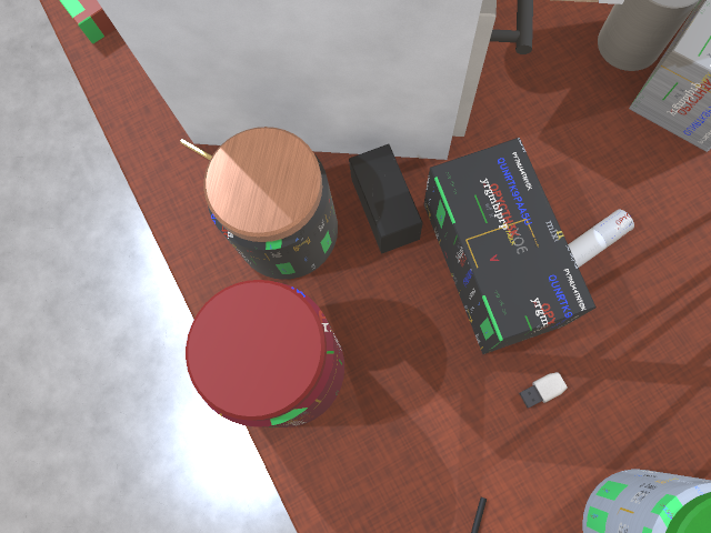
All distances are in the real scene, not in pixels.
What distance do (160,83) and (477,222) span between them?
0.763 feet

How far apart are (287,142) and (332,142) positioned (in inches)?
3.95

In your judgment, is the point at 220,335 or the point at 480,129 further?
the point at 480,129

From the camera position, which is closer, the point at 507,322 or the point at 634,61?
the point at 507,322

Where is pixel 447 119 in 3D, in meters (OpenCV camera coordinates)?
(0.064, -0.103, 0.437)

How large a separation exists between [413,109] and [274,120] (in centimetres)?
10.5

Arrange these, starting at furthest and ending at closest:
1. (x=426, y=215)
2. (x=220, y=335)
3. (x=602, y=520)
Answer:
(x=426, y=215) > (x=602, y=520) > (x=220, y=335)

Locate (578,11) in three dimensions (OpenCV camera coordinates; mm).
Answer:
(188, -215, 529)

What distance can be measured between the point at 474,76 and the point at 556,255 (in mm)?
128

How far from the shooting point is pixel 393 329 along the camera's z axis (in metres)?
0.469

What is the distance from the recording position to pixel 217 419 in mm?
1316

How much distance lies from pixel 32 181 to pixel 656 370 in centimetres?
144.0

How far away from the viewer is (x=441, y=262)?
0.480 metres

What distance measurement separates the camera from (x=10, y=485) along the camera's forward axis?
1.303 meters

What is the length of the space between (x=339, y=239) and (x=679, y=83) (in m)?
0.270

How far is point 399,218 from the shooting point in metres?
0.446

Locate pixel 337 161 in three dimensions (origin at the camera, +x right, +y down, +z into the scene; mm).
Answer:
(-15, -85, 505)

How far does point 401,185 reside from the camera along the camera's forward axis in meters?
0.452

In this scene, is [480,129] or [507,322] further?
[480,129]

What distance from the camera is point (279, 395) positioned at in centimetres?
34.0

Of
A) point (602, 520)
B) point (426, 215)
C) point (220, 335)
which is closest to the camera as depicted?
point (220, 335)

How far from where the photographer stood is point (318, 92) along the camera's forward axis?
41.8cm

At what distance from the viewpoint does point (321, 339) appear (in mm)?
347
